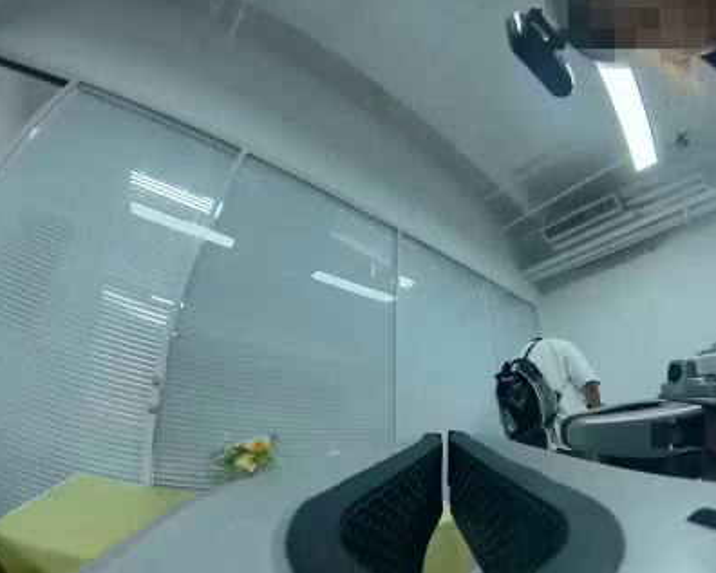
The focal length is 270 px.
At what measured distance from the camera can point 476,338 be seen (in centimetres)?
197.6

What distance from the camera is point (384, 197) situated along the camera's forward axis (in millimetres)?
1953

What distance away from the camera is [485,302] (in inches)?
87.77

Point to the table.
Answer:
(65, 517)

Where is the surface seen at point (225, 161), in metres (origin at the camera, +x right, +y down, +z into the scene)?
(-0.730, -0.653, 1.406)

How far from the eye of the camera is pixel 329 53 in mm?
1883

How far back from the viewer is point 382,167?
2.07 metres

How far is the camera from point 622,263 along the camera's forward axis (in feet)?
6.87

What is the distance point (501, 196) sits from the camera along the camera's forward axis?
8.724 feet

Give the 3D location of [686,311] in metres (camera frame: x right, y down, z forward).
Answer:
(2.932, 0.209, 1.340)

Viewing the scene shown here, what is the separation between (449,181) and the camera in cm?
260.8

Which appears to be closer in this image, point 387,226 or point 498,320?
point 387,226

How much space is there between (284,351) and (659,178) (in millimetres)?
3503

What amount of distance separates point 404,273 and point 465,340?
70.1cm

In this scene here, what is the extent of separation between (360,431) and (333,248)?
3.222 feet

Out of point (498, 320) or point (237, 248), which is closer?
point (237, 248)

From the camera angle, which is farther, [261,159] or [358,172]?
[358,172]

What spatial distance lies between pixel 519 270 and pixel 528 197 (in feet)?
2.86
